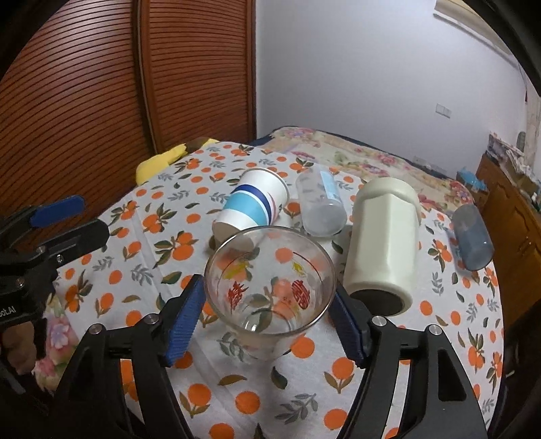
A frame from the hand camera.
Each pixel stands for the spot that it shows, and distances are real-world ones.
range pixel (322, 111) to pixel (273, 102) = 22.0 inches
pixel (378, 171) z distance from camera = 37.7 inches
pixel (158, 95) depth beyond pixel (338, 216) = 15.1 inches
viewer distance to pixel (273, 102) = 79.2 inches
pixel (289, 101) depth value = 75.6 inches
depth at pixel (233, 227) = 8.0 inches
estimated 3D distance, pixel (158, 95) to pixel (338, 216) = 31.5 inches
